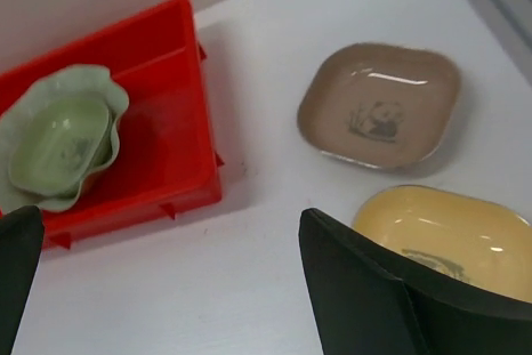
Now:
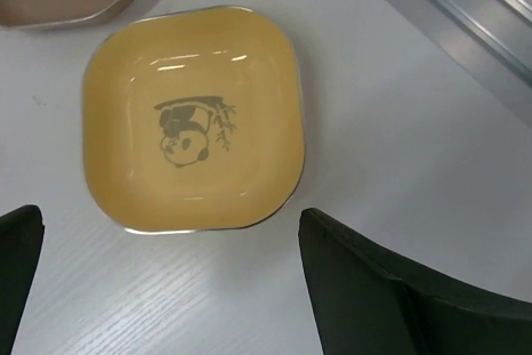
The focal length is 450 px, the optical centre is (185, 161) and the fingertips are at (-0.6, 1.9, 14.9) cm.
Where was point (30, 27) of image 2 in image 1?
[330, 154]
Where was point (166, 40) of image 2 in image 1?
[440, 208]
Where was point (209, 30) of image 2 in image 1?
[479, 217]
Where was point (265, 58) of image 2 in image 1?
[517, 259]
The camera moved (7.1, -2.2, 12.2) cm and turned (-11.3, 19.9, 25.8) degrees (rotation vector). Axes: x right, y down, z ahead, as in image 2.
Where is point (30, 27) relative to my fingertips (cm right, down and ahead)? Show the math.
Same point in image 1: (330, 154)
Lens distortion: small
With the camera's turn undone = (330, 154) rotated by (11.3, -19.9, -25.8) degrees = (139, 40)
Disparity in x = 139 - 30 = 109 px
Pixels from centre = 139 - 185 = -46 px
Depth = (focal length × move right - pixels from centre × move ahead) / disparity = (450 × 7.1 - (-46) × 12.2) / 109 = (3195 - (-561.2)) / 109 = 3756.2 / 109 = 34.5 cm
Right of the camera = (x - centre x) × depth / focal length = (30 - 185) × 34.5 / 450 = -11.9 cm
Down from the camera = (y - centre y) × depth / focal length = (27 - 161) × 34.5 / 450 = -10.3 cm
Offset = (right, down, depth) - fingertips = (-11.9, -10.3, 34.5) - (-0.6, 1.9, 14.9) = (-11.3, -12.2, 19.6) cm
Between the fingers? no
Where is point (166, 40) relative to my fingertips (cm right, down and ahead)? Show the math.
Same point in image 1: (440, 208)
Lens distortion: small
With the camera's turn undone = (440, 208) rotated by (11.3, -19.9, -25.8) degrees = (245, 49)
Disparity in x = 245 - 166 = 79 px
Pixels from centre = 245 - 185 = 60 px
Depth = (focal length × move right - pixels from centre × move ahead) / disparity = (450 × 7.1 - 60 × 12.2) / 79 = (3195 - 732) / 79 = 2463 / 79 = 31.2 cm
Right of the camera = (x - centre x) × depth / focal length = (166 - 185) × 31.2 / 450 = -1.3 cm
Down from the camera = (y - centre y) × depth / focal length = (40 - 161) × 31.2 / 450 = -8.4 cm
Offset = (right, down, depth) - fingertips = (-1.3, -8.4, 31.2) - (-0.6, 1.9, 14.9) = (-0.7, -10.3, 16.3) cm
Between the fingers? no
